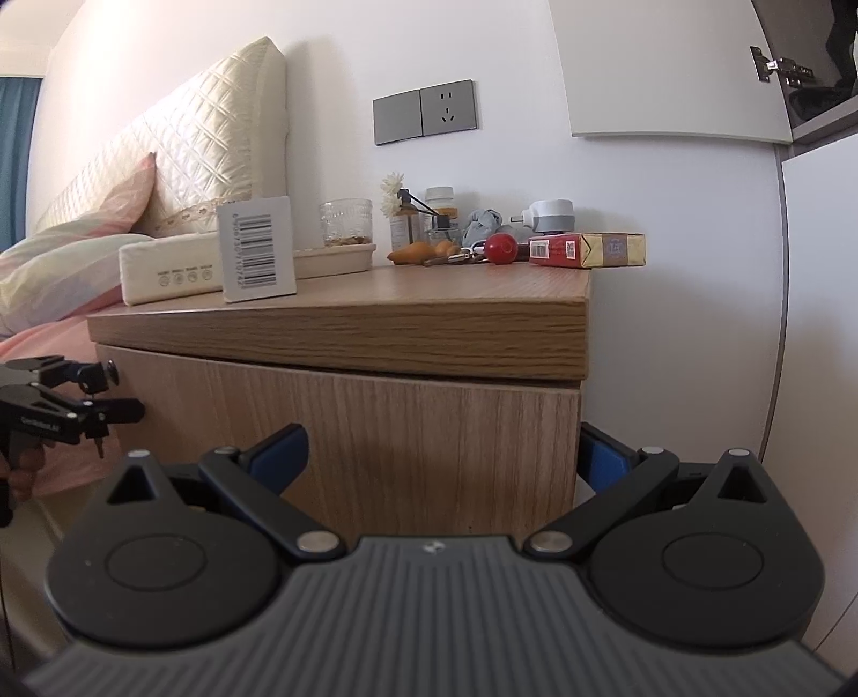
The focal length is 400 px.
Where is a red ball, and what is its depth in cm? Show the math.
Location: (502, 247)
Edges: (483, 248), (517, 248)
Size in the image = 517 - 483 = 34 px
Actual size: about 3.1 cm
Depth = focal length * actual size / size in the image = 400 * 3.1 / 34 = 36.5 cm
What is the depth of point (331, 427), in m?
0.144
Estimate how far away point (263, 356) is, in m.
0.162
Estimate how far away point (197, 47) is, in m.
0.697
